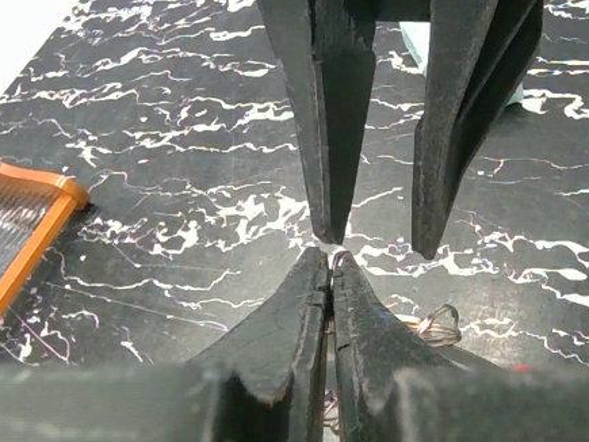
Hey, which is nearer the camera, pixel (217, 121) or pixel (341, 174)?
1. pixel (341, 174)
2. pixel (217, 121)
1. pixel (341, 174)
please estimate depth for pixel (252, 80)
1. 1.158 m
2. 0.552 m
2. 0.552 m
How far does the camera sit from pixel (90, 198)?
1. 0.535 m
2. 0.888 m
1. 0.535 m
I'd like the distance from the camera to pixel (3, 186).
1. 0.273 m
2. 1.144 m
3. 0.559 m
3. 0.559 m
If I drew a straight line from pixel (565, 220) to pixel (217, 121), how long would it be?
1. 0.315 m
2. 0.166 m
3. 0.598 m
1. 0.315 m
